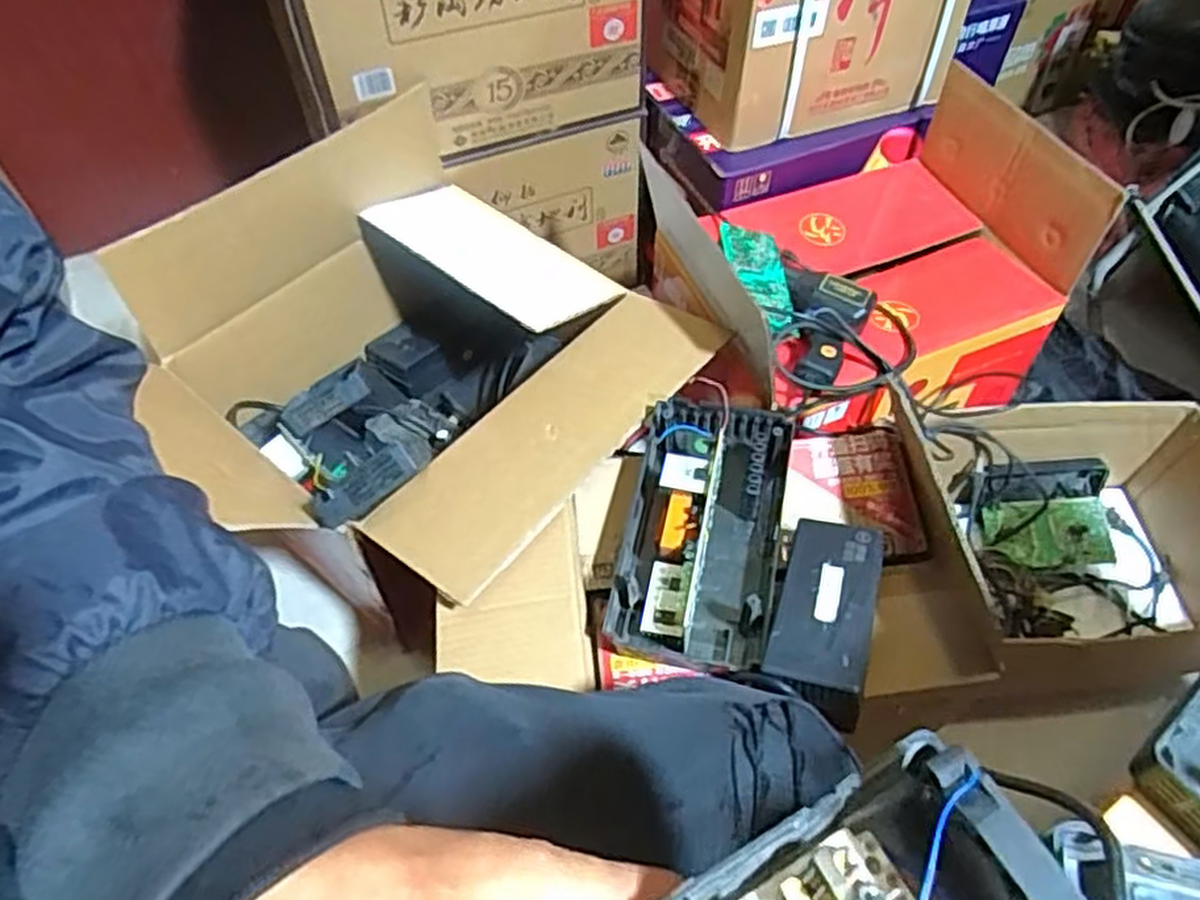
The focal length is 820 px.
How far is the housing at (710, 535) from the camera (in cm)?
68.2
